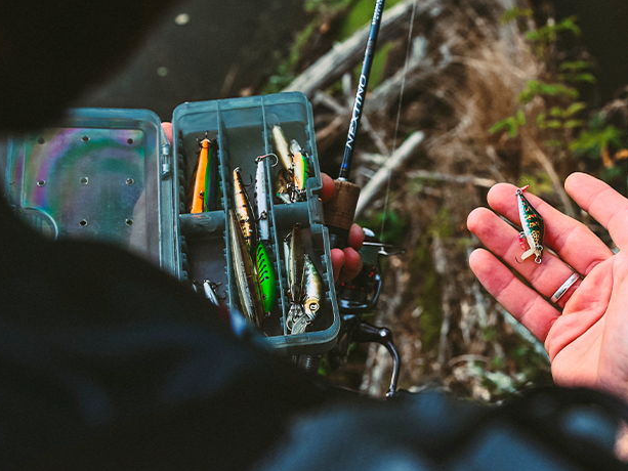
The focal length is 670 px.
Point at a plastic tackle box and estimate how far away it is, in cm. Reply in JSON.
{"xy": [157, 194], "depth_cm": 44.0}
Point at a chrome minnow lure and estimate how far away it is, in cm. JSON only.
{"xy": [244, 273], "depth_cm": 40.4}
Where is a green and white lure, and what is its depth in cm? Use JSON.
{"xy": [530, 227], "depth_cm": 42.5}
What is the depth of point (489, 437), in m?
0.18
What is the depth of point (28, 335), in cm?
17.6
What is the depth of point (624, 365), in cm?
33.5
